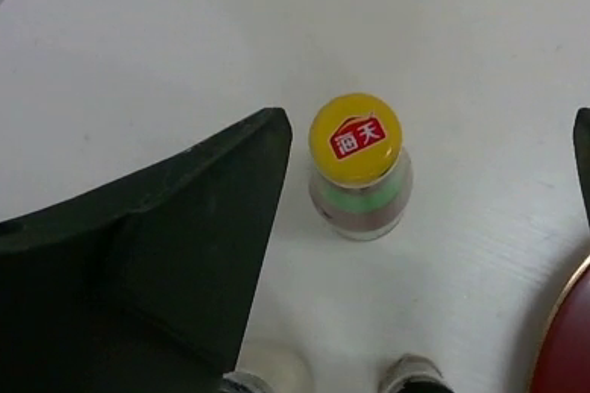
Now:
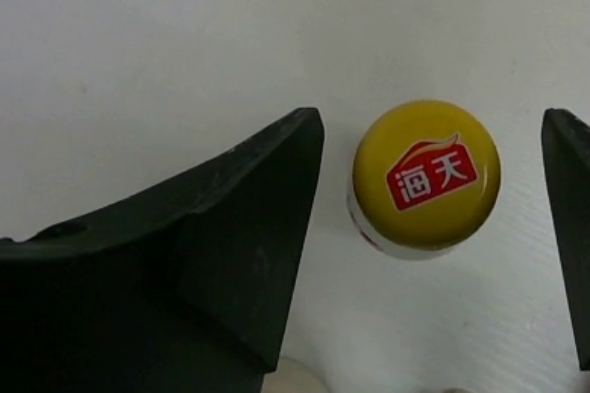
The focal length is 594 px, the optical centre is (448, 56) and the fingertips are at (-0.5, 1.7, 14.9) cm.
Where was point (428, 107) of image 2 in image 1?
[354, 98]
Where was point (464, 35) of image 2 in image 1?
[399, 68]
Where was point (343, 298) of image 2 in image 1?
[312, 286]
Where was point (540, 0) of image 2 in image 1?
[457, 35]
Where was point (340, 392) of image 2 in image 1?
[315, 365]
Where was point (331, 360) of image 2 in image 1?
[305, 337]
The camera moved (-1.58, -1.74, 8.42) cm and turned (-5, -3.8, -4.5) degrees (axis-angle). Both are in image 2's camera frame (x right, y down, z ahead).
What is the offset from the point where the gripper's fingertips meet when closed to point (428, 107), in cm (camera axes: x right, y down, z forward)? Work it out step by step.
Same point in image 1: (354, 98)
Lens distortion: small
Without the rotation = (354, 98) rotated by (5, 3.8, 4.5) degrees = (393, 40)
Parallax in y = 40 - 107 = -67 px
Pixels from centre = 40 - 56 = -16 px
Depth = (focal length × move down - pixels from centre × move ahead) / parallax = (594 × (-1.74) - (-16) × 8.42) / (-67) = (-1033.56 - (-134.72)) / (-67) = -898.84 / (-67) = 13.4 cm
Right of the camera = (x - centre x) × depth / focal length = (428 - 448) × 13.4 / 594 = -0.5 cm
Down from the camera = (y - centre y) × depth / focal length = (107 - 56) × 13.4 / 594 = 1.2 cm
Offset = (right, down, depth) - fingertips = (-0.5, 1.2, 13.4) - (-0.5, 1.7, 14.9) = (0.0, -0.5, -1.5) cm
Would the fingertips close on that exact spot? maybe
